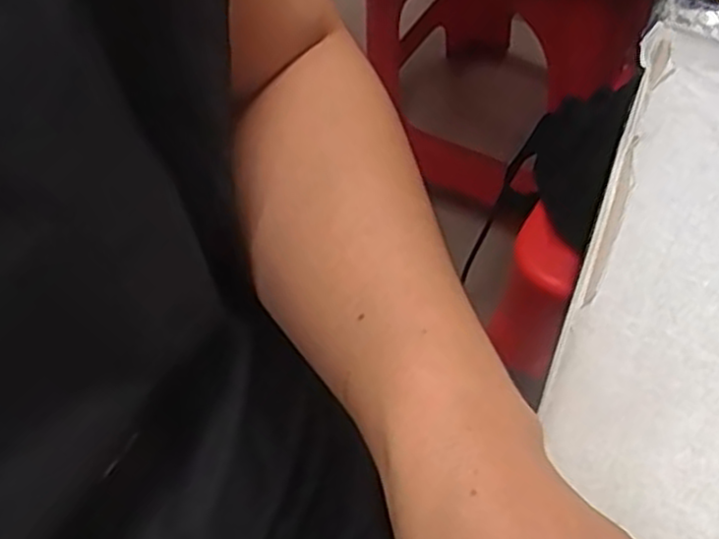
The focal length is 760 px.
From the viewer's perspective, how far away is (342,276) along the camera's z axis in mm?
233

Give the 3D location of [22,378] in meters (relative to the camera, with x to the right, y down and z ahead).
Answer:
(-0.072, 0.025, 0.184)

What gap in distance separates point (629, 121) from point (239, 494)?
199 mm

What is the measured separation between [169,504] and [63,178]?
112 mm

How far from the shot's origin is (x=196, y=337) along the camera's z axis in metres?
0.228

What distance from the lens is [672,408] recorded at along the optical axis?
0.712 ft

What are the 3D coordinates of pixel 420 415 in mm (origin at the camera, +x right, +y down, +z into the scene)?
(16, 37, 188)

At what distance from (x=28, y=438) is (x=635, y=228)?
191mm

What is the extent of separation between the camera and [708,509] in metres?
0.197

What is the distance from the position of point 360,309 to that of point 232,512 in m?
0.097

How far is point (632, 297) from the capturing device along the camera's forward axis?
0.787 ft

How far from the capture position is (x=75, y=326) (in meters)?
0.191

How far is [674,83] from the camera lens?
0.291 m

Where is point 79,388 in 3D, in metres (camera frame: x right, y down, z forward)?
(-0.064, 0.029, 0.197)

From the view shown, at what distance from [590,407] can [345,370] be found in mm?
74

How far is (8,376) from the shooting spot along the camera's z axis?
182mm

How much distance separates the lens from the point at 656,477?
205 mm
